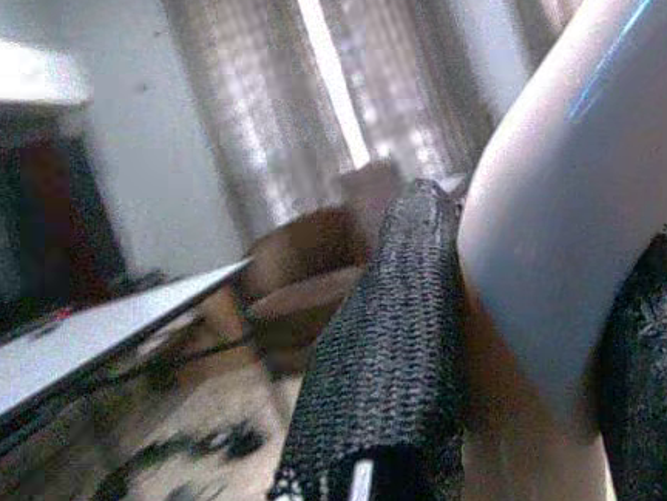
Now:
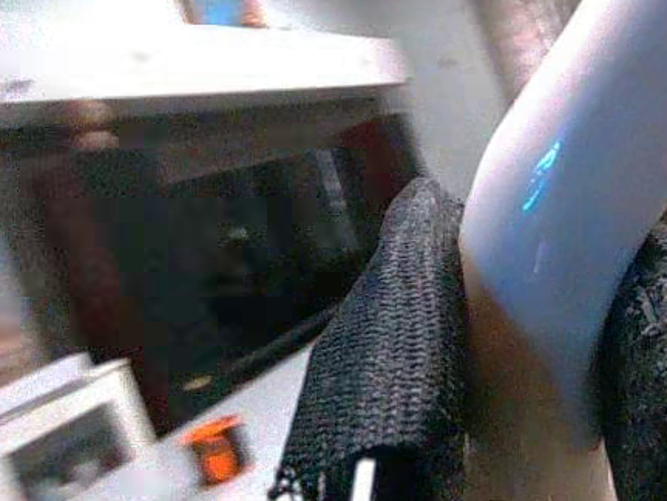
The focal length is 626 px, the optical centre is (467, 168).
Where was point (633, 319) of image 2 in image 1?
on the gripper
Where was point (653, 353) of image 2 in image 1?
on the gripper
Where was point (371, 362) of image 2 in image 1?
on the gripper
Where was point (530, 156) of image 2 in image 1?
moved
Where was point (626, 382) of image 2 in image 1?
on the gripper
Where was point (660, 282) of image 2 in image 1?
on the gripper
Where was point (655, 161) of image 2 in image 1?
moved
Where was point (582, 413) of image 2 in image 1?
on the gripper
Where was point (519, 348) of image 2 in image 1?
moved
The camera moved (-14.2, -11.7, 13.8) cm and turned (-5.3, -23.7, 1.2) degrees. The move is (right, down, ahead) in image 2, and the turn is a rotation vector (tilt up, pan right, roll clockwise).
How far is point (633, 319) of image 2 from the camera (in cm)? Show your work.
In image 1: it moves with the camera, so can't triangulate
Estimated depth ≈ 6.8 cm
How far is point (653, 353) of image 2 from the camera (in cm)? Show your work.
In image 1: it moves with the camera, so can't triangulate
Estimated depth ≈ 6.3 cm
